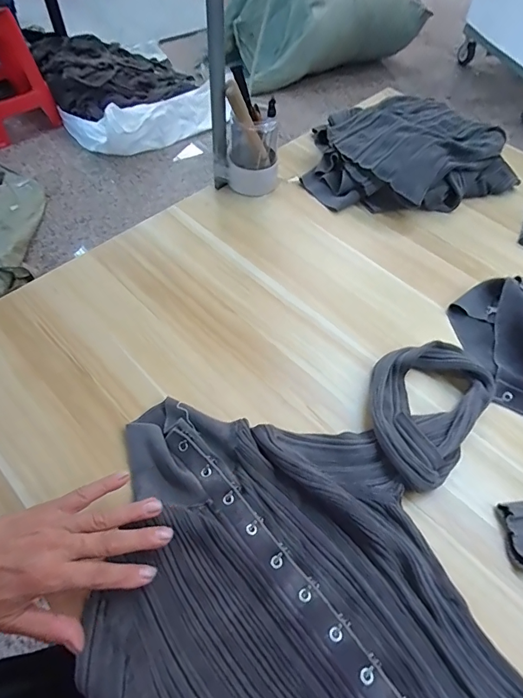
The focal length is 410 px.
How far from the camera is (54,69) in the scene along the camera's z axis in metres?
1.92

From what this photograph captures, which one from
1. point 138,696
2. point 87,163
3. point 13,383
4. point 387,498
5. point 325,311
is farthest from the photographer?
point 87,163

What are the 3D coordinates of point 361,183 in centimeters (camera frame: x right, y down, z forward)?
(15.9, -26.2, 65.0)

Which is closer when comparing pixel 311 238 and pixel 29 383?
pixel 29 383

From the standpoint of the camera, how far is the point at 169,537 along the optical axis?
0.36 metres

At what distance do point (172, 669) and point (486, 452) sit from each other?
36.4 cm

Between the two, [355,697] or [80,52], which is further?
[80,52]

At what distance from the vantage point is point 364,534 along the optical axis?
1.239 feet

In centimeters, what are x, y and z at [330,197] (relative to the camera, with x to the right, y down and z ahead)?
(11.2, -24.6, 66.4)

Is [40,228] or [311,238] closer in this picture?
[311,238]

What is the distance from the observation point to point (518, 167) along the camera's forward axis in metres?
0.69

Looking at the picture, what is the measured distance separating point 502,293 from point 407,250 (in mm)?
140

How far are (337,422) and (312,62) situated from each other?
2490mm

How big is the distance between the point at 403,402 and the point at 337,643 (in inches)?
9.62

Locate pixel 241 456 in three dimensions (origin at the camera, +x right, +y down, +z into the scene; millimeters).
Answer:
(-21, 109, 416)

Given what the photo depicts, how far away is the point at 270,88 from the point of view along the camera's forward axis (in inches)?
89.28

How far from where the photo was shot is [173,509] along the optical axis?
0.38m

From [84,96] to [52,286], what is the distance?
1782 millimetres

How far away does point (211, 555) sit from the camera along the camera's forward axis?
0.37 metres

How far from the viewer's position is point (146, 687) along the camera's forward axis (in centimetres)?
32.2

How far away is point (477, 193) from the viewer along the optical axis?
0.68 m

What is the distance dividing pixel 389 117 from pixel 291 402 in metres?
0.52

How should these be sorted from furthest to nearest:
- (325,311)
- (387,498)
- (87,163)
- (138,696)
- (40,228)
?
1. (87,163)
2. (40,228)
3. (325,311)
4. (387,498)
5. (138,696)
